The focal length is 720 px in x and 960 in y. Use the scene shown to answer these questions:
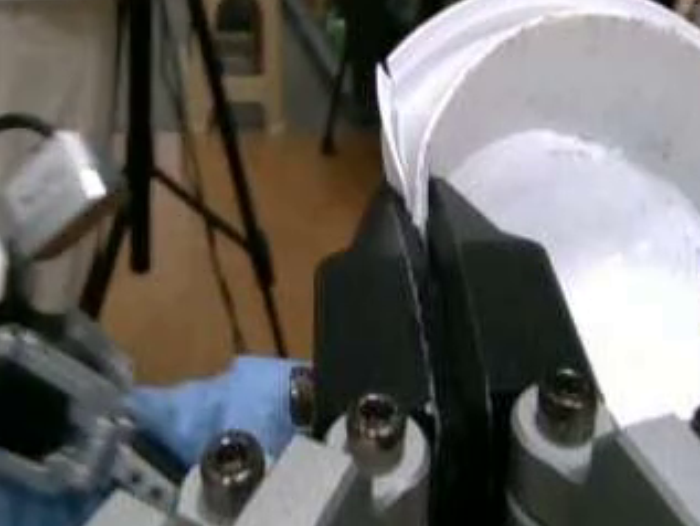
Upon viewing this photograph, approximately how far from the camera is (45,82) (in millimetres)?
810

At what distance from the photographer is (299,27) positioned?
3444mm

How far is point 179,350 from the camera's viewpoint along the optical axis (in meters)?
1.662

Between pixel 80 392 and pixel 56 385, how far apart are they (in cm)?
1.0

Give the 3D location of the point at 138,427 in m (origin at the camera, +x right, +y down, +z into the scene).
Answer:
(-0.091, 0.053, 0.310)

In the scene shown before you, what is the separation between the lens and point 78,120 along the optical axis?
85.0 centimetres

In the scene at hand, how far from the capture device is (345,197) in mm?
2347

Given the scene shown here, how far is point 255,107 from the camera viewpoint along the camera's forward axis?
2.661 meters

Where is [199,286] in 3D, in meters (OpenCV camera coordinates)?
(-0.387, 0.045, 1.857)

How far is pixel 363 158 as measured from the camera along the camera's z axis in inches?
100.79

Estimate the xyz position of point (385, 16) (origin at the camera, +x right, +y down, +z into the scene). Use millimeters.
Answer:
(103, -524, 2019)

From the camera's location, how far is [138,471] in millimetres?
297

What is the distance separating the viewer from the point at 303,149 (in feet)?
8.462
